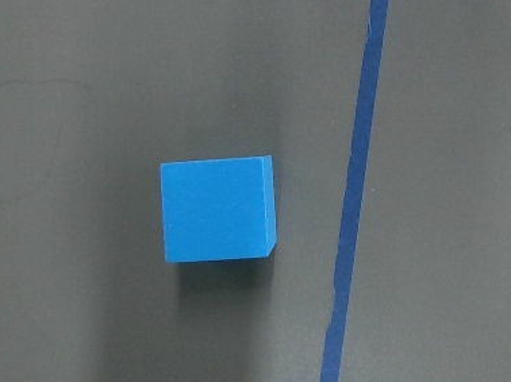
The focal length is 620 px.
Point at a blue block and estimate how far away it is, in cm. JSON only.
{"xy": [218, 201], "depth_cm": 30.2}
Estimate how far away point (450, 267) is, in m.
0.35
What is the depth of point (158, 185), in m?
0.35
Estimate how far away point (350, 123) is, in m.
0.35
